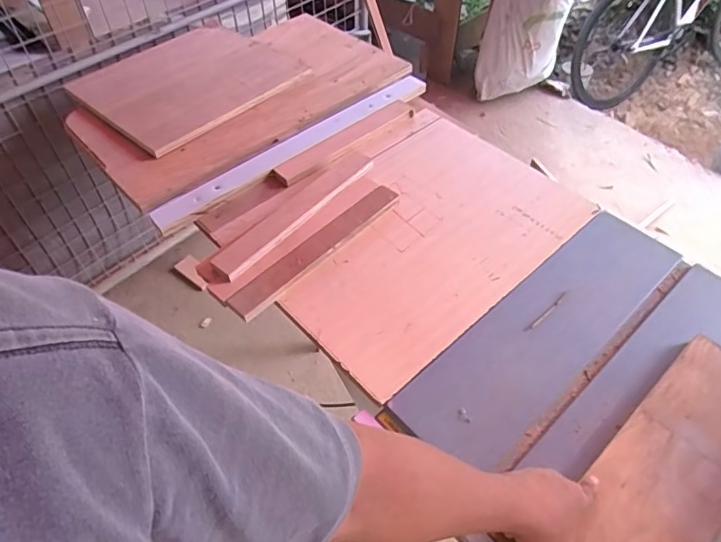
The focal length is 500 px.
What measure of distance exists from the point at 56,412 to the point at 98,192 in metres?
1.383

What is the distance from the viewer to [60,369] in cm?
15.7

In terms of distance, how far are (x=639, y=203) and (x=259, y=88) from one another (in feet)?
4.999

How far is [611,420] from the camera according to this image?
65.4 centimetres

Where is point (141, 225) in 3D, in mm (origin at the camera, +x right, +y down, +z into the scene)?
(-663, -139, 1527)

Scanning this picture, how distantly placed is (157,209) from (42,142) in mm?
525

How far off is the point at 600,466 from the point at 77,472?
0.600 metres

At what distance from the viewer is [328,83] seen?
111.6 cm

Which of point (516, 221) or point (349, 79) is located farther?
point (349, 79)

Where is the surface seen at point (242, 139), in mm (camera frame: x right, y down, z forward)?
(-238, -264, 1016)

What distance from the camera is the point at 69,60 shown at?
1.106 m

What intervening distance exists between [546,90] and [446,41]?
1.618ft

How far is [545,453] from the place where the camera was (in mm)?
637

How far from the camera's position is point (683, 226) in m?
1.807

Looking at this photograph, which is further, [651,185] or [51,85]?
[651,185]

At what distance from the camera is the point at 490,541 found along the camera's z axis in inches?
23.02

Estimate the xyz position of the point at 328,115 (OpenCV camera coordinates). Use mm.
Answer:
(-64, -315, 1026)

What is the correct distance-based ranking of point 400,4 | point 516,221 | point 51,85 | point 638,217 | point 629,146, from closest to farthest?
1. point 516,221
2. point 51,85
3. point 638,217
4. point 629,146
5. point 400,4

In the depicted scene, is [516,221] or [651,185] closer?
[516,221]

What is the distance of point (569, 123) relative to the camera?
2.183 meters

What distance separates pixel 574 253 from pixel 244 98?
0.736m

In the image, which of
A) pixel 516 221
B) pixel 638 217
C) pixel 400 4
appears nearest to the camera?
pixel 516 221

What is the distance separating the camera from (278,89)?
1.090 metres
